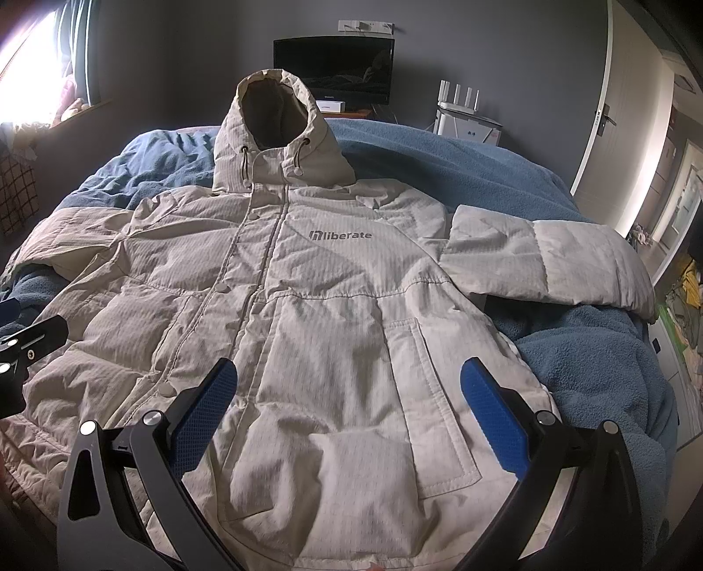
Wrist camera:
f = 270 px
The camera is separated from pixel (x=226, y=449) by 15 centimetres.
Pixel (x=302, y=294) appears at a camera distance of 28 centimetres.
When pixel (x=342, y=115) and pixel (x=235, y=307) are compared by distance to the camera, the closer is pixel (x=235, y=307).
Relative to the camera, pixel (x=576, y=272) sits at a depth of 26 centimetres.
